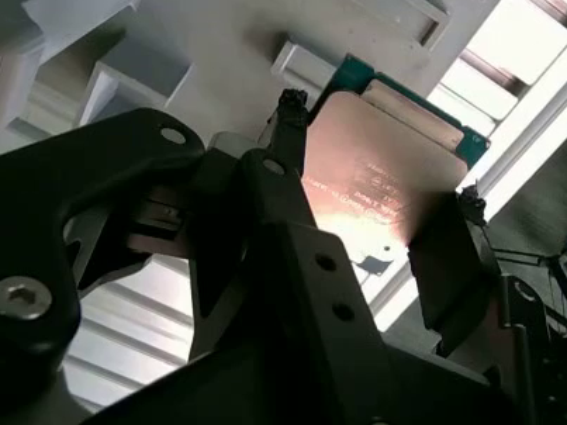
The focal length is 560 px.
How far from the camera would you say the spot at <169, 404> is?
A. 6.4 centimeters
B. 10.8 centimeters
A
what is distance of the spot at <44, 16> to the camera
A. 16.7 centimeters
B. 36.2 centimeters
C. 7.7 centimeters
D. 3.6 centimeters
A
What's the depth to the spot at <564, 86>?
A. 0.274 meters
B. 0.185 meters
A
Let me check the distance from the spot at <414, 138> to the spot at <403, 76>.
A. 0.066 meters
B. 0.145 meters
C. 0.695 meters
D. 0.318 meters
B
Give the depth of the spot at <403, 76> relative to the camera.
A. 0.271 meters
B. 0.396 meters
A
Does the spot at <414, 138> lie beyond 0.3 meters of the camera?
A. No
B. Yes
A
